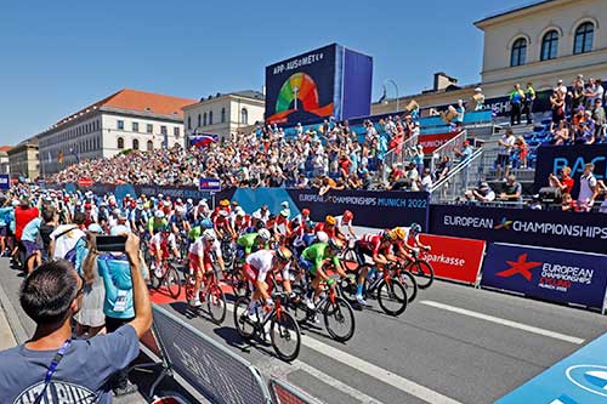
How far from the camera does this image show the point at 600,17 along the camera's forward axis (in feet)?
110

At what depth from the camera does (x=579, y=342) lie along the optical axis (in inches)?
309

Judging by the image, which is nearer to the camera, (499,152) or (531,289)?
(531,289)

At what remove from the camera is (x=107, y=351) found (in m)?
2.14

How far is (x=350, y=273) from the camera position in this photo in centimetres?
981

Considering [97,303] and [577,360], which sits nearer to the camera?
[97,303]

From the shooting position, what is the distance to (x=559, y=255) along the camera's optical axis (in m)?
10.8

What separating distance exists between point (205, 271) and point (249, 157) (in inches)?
873

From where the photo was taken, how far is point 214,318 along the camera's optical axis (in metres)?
9.19

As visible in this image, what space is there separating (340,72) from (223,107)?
48420 mm

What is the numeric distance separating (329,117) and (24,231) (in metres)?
24.4

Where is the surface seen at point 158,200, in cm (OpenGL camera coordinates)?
(-489, -1, -1624)

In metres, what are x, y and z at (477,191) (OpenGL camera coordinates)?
(5.86, 0.32, -16.03)

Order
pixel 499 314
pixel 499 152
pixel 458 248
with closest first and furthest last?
pixel 499 314
pixel 458 248
pixel 499 152

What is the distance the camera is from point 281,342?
735 cm

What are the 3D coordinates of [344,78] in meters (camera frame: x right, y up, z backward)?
(2.89, 8.57, -34.40)

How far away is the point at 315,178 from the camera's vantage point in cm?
2271

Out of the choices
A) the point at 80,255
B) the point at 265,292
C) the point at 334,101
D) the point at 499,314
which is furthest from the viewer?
the point at 334,101

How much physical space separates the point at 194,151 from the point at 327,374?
37.2 meters

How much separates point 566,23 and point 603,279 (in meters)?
31.7

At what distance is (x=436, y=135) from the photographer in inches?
893

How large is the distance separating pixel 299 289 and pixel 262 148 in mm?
22956
